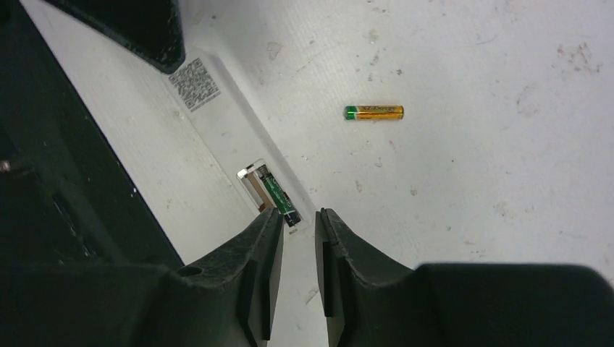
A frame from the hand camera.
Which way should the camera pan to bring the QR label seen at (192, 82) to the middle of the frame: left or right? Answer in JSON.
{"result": "left"}
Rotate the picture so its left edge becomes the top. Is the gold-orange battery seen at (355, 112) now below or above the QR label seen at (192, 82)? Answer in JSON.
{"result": "below"}
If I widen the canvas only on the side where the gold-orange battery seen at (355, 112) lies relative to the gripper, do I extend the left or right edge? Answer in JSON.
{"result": "right"}
